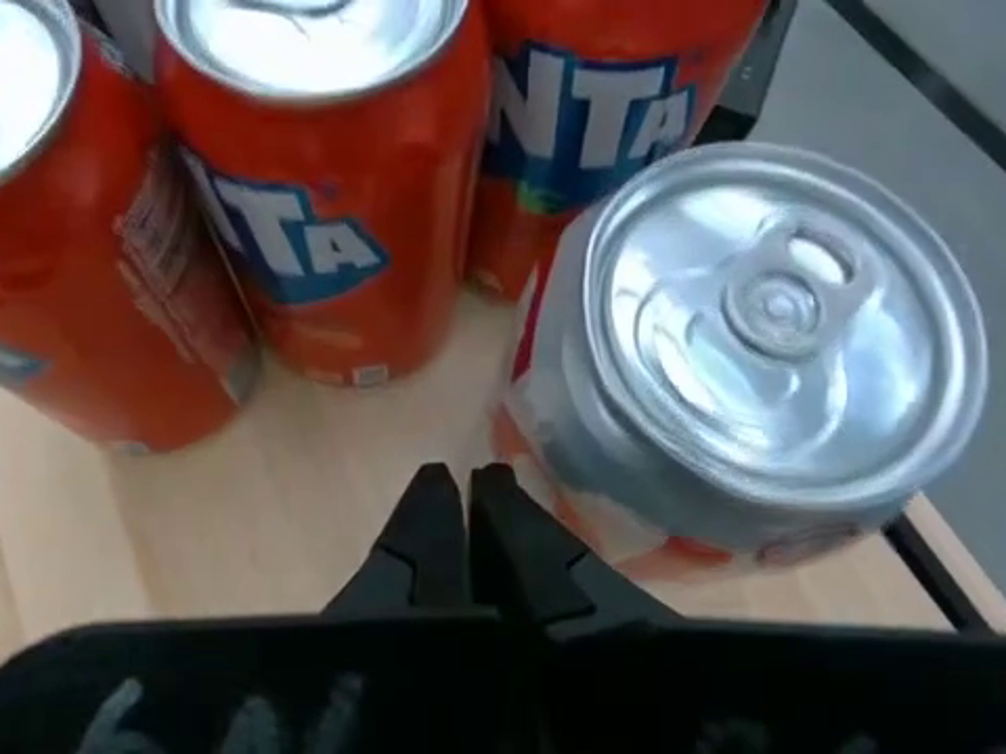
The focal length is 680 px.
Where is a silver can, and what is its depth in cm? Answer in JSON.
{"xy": [736, 409], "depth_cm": 9.8}
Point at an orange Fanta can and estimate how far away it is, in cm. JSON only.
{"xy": [610, 65], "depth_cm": 13.2}
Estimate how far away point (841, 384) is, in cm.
9.9
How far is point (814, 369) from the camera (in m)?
0.10
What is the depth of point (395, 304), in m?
0.17
